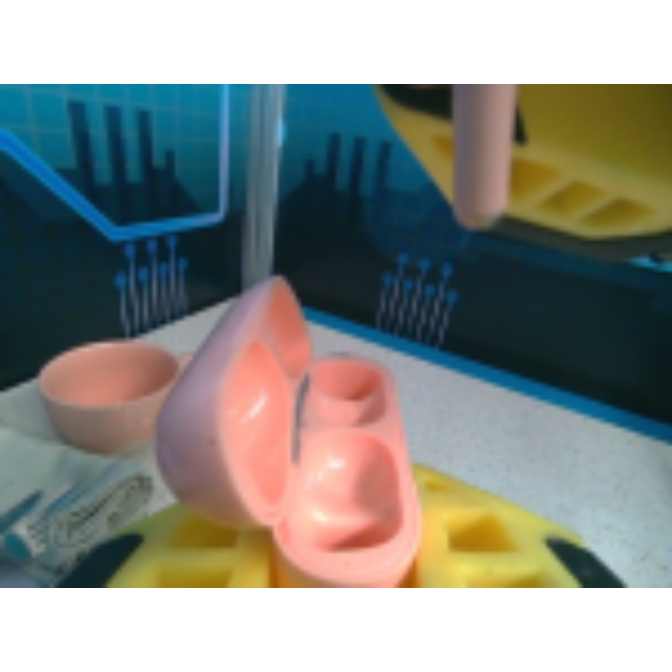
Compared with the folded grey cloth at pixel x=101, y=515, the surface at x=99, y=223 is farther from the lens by 217 mm.
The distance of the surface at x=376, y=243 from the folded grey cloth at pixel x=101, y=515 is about 543 mm.
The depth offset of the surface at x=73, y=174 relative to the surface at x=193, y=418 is 417 mm.
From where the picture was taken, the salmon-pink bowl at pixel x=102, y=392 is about 425 mm away.
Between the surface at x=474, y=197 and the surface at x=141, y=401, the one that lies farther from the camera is the surface at x=141, y=401.
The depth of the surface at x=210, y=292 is 731 mm.
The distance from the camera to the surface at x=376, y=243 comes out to 698 mm.
